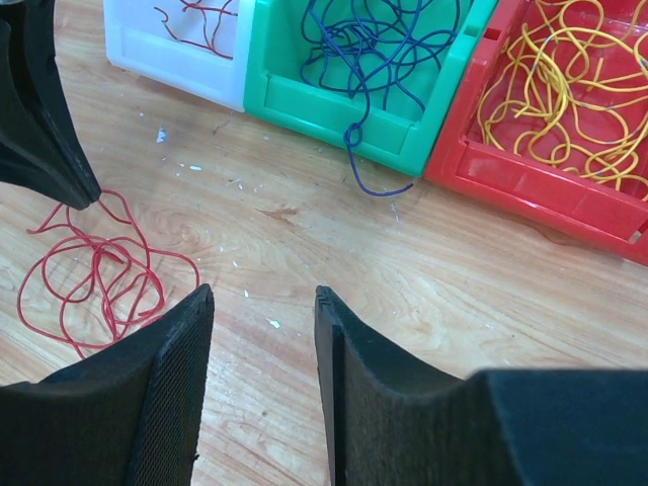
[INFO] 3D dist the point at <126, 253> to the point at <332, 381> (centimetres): 23.7
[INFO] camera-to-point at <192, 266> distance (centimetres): 27.7
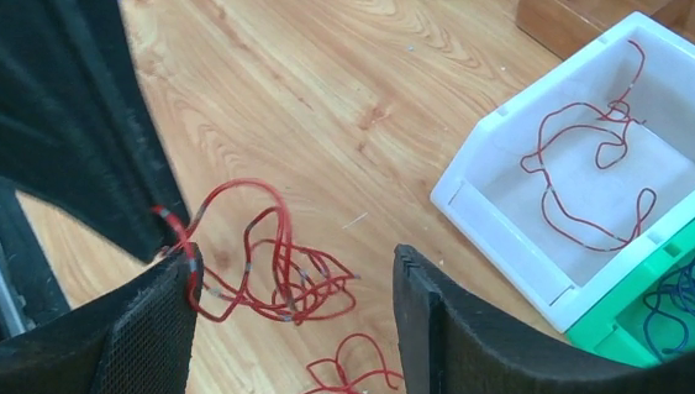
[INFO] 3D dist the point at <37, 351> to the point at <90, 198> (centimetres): 6.0
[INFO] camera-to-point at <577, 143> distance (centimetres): 40.7
